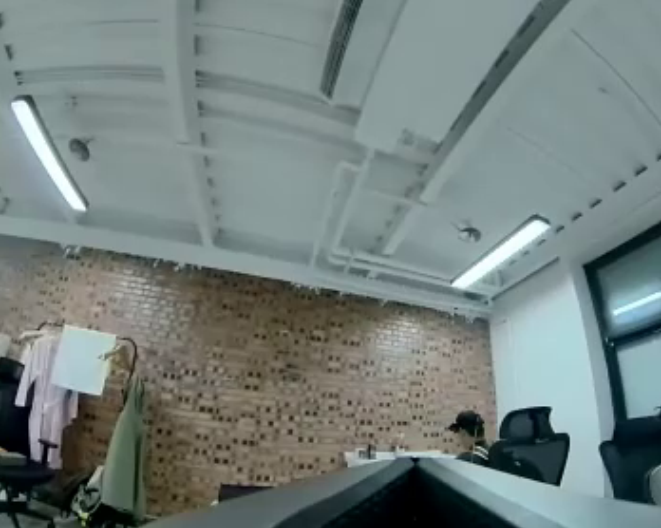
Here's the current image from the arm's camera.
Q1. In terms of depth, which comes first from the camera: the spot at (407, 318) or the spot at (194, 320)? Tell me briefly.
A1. The spot at (194, 320).

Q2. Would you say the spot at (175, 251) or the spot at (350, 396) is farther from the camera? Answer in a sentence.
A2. The farther one is the spot at (175, 251).

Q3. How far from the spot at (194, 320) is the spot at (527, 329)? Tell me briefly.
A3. Just about 3.33 m.

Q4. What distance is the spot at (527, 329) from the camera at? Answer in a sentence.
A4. I'd say 2.50 m.

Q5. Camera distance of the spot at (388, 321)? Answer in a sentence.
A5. I'd say 2.94 m.

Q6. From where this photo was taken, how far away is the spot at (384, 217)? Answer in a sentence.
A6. It's about 2.60 m away.

